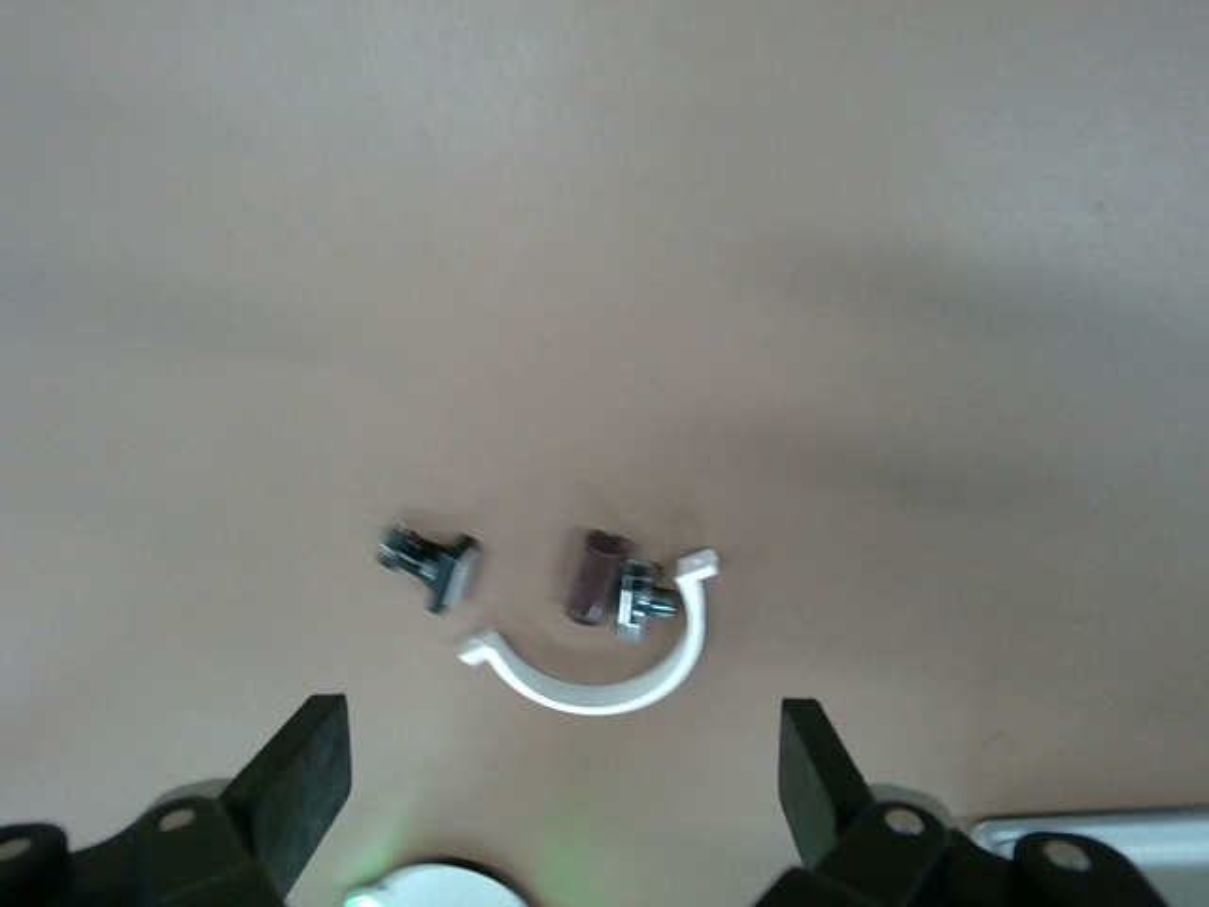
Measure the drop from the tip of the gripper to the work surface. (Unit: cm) 32.3 cm
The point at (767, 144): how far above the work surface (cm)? 0.0 cm
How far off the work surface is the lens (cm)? 45.1 cm
